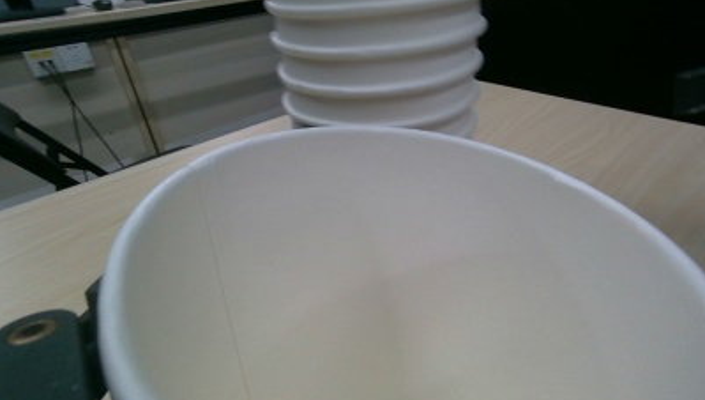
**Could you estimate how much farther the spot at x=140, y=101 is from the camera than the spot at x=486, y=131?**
0.951 m.

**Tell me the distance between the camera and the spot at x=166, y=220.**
0.074 m.

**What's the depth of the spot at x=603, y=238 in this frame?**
0.078 m.

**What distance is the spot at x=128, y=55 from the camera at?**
1.319 m.

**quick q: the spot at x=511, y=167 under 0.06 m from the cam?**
No.

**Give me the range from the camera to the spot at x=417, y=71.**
0.134 m.

